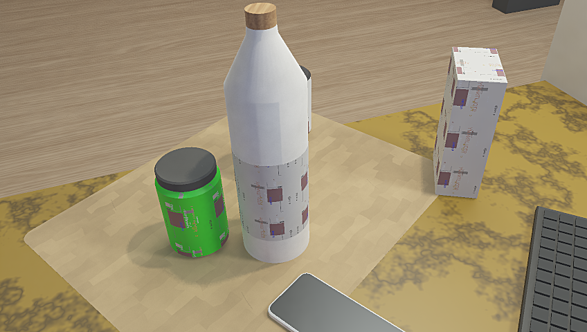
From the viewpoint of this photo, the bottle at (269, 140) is fifty-one centimetres away.
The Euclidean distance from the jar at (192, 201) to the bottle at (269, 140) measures thirteen centimetres.
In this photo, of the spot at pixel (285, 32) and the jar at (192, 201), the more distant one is the spot at pixel (285, 32).
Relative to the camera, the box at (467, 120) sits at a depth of sixty-three centimetres.
